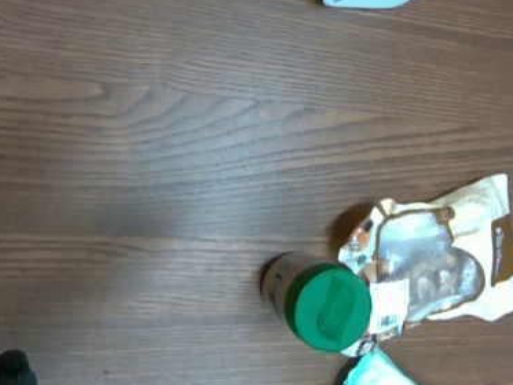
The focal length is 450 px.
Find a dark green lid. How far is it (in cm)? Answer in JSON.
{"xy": [329, 307], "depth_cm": 33.8}
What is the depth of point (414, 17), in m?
0.435
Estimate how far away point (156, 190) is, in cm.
37.5
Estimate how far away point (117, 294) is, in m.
0.373
